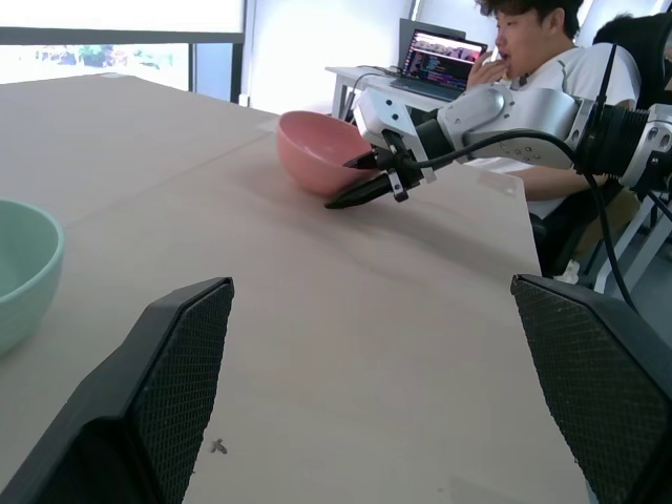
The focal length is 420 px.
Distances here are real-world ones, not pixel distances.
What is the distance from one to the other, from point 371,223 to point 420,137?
0.098 m

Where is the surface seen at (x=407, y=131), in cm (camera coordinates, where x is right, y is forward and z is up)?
(6.6, 38.2, 11.3)

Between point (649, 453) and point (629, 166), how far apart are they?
363 millimetres

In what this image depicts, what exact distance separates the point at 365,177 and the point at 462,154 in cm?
10.6

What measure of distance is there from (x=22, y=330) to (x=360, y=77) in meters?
1.232

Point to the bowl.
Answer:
(318, 151)

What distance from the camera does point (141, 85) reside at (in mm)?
786

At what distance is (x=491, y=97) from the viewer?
0.370m

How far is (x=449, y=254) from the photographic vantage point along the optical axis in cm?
39.3

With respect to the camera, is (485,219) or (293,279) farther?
(485,219)

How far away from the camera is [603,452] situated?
0.069m

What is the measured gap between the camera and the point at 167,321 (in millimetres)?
74

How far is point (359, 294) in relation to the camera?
323mm

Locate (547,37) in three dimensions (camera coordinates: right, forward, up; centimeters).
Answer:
(48.0, 92.7, 49.4)

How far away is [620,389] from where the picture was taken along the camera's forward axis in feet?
0.215

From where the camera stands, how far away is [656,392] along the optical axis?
0.059 meters

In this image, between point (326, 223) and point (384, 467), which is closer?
point (384, 467)

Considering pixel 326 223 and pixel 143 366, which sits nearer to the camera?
pixel 143 366
